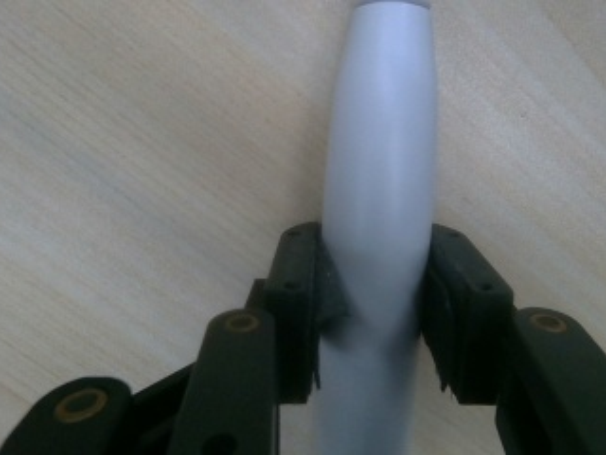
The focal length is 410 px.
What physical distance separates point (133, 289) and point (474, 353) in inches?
3.68

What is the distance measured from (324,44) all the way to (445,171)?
0.148 ft

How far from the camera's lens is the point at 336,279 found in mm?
87

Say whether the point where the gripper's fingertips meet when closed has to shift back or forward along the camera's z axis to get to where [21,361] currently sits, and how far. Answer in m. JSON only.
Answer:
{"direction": "forward", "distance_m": 0.018}

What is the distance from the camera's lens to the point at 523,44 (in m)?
0.099

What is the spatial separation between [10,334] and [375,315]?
4.38 inches

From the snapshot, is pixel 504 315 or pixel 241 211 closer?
pixel 504 315

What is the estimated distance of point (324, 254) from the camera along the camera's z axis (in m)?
0.089

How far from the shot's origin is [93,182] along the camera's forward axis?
11.5 cm

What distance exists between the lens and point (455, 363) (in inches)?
2.93

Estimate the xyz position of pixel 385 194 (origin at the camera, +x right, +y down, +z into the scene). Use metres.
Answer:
(0.016, -0.007, 0.080)

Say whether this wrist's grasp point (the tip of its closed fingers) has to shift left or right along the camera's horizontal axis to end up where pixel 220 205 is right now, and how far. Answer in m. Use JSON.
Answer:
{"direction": "left", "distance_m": 0.039}

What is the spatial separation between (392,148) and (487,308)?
0.034 m

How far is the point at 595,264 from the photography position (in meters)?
0.109

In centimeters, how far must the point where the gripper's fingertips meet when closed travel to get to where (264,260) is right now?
2.8

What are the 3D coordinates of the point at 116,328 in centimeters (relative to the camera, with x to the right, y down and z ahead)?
(-5.4, 3.0, 12.5)

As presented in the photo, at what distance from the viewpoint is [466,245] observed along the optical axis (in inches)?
3.33

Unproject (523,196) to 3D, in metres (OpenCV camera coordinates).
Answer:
(0.060, -0.008, 0.107)

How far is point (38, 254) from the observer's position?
12.1 centimetres

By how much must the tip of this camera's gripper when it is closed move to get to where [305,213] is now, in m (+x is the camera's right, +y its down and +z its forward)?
(-0.016, -0.010, 0.001)

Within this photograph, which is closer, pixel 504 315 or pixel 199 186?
pixel 504 315

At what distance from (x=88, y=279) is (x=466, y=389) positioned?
0.342 feet

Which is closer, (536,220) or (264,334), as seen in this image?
(264,334)

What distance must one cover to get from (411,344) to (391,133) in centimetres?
4.5

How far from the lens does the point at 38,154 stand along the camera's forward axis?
11.5cm
